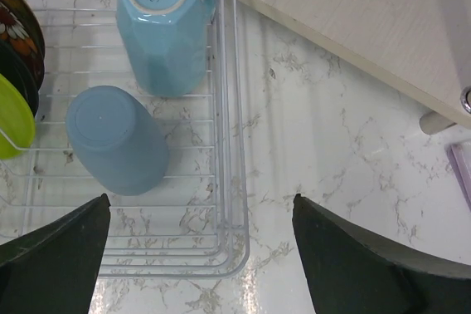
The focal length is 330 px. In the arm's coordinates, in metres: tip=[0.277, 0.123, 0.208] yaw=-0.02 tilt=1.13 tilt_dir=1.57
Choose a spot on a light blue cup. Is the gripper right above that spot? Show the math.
Light blue cup: at (166, 8)
Where the gripper would land: (207, 228)
Gap right in the image ≈ -0.028 m
Gap up in the image ≈ 0.159 m
Image right, in the arm's axes = (cos(yaw), sin(yaw)) = (cos(-0.02), sin(-0.02)) = (1.000, -0.020)
Image up, in the arm's axes = (-sin(yaw), cos(yaw)) = (0.020, 1.000)
Move = gap right · image right + gap up · image up = -0.028 · (1.000, -0.020) + 0.159 · (0.020, 1.000) = (-0.025, 0.160) m
New position = tip + move = (0.277, 0.123) + (-0.025, 0.160) = (0.252, 0.283) m
Length of the move = √((-0.025)² + 0.160²) = 0.162 m
Lined up (within 0.02 m)? 0.162 ≥ 0.02, so no
